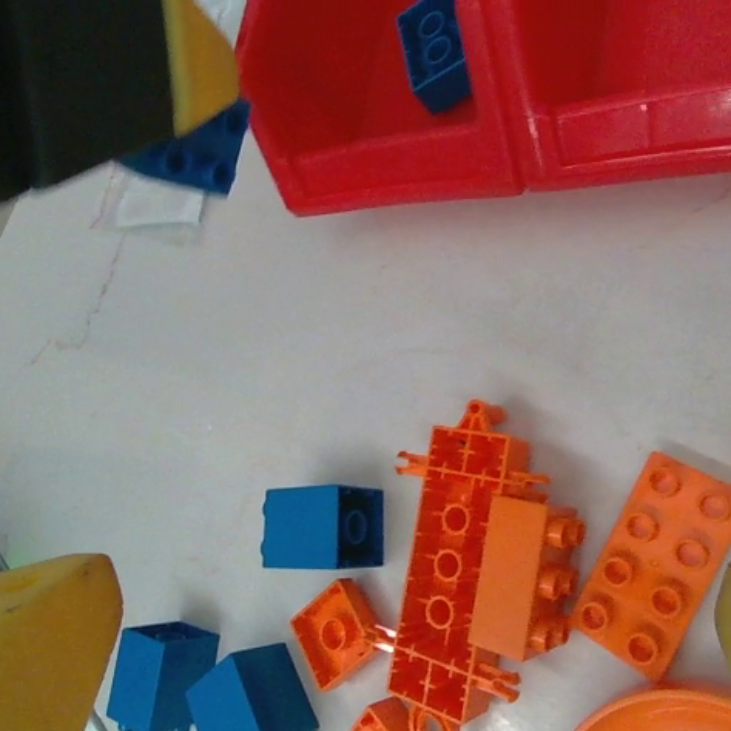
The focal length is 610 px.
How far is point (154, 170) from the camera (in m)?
0.186
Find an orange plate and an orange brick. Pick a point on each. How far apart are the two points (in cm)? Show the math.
Orange plate: pixel (657, 713), depth ≈ 17.3 cm
Orange brick: pixel (679, 523), depth ≈ 18.7 cm
Gap in the image plane ≈ 5.3 cm
Depth gap = 18.7 - 17.3 = 1.4 cm
Total distance = √(gap in the image plane² + depth gap²) = √(5.3² + 1.4²) = 5.5 cm
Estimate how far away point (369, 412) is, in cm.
27.2
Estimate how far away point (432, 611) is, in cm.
20.9
